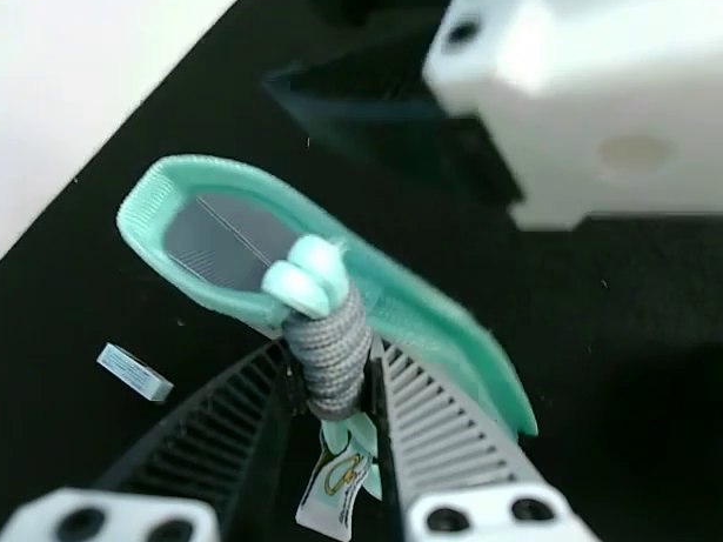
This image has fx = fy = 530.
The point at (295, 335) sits 11.2 cm from the camera.
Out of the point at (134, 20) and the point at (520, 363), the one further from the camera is the point at (134, 20).
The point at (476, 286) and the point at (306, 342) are 24.5 cm apart.
